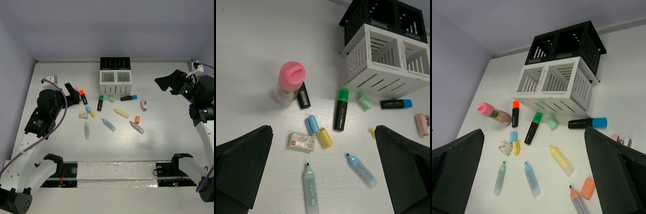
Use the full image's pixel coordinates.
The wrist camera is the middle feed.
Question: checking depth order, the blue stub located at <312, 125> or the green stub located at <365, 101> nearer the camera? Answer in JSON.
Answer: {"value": "blue stub"}

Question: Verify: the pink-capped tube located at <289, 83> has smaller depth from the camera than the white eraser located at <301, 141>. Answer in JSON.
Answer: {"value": true}

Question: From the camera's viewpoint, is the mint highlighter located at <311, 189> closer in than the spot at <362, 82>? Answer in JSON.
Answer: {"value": true}

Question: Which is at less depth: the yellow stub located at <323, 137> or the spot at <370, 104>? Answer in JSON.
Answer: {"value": "yellow stub located at <323, 137>"}

